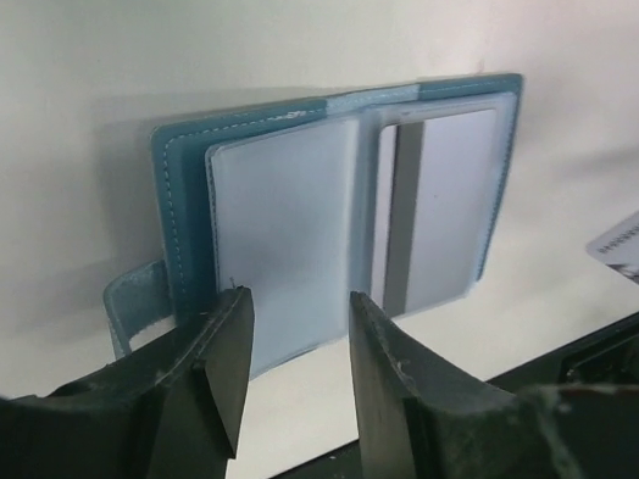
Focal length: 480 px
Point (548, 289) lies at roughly 29.3 cm from the camera.
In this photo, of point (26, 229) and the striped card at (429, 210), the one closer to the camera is point (26, 229).
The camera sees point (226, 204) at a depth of 14.2 cm.
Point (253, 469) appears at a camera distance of 22.5 cm.
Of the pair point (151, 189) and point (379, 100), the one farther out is point (379, 100).
